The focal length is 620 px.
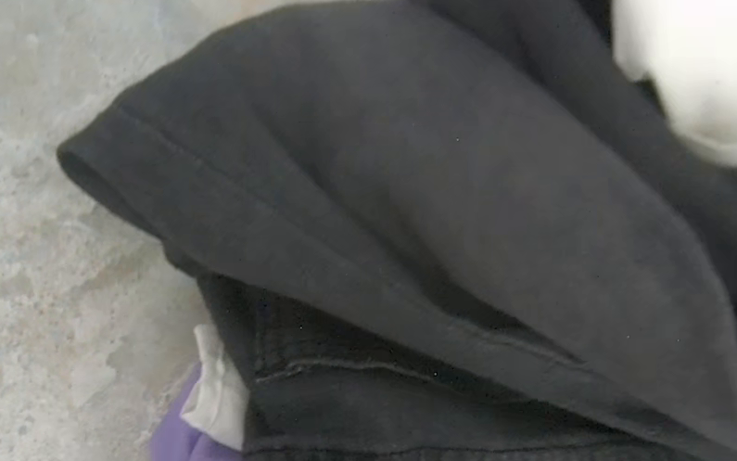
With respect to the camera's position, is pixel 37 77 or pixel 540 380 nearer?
pixel 540 380

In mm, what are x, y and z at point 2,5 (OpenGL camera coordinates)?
(-135, 74, -243)

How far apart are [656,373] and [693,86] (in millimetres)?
87

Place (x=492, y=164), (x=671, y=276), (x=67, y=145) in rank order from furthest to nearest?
(x=67, y=145), (x=492, y=164), (x=671, y=276)

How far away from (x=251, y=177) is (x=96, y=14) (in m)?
0.115

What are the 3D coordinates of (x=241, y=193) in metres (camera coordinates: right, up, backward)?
(-0.038, 0.009, -0.190)

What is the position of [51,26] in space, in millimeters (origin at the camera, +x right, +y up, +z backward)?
(-120, 69, -248)

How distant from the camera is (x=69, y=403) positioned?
20.8 centimetres

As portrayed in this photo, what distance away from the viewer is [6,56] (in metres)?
0.238

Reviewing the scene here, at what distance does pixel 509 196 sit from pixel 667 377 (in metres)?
0.059

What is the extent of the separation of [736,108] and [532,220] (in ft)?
0.245

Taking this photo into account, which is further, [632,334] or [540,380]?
[540,380]

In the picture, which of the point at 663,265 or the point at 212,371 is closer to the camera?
the point at 663,265

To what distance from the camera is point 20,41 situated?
0.241m

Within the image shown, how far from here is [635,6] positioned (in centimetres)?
20.1

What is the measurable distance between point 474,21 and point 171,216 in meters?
0.125

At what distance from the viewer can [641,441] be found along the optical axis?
18.2 cm

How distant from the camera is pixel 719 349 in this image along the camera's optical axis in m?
0.146

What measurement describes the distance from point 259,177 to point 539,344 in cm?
9.4

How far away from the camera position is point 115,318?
0.223 metres

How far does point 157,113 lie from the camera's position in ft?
0.665

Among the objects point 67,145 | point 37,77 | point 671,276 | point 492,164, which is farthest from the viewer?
point 37,77

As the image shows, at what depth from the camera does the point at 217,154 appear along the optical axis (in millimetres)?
195
